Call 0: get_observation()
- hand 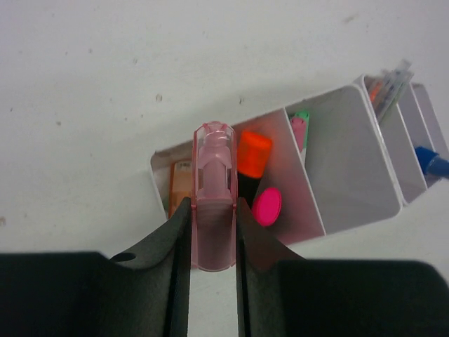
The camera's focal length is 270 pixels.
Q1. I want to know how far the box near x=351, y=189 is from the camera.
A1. 8.2 in.

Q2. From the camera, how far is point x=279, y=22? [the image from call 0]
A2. 13.2 in.

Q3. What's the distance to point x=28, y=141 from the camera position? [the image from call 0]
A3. 9.8 in.

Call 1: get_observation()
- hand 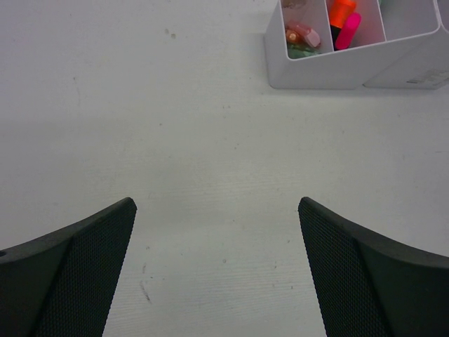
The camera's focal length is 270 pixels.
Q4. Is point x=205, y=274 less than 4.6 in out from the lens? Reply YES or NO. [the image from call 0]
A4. NO.

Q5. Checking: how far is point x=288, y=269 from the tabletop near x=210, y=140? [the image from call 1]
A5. 7.5 in.

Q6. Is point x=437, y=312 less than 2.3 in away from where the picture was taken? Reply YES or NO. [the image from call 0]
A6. YES.

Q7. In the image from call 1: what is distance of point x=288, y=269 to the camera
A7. 13.5 in.

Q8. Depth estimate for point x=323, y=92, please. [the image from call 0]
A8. 7.3 in.

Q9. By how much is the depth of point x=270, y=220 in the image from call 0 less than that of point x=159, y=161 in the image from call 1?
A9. 6.3 in.

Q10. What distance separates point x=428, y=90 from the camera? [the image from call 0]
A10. 15.0 in.

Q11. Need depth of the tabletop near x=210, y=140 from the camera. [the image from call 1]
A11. 14.2 in.

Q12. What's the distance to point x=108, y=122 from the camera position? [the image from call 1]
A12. 13.5 in.

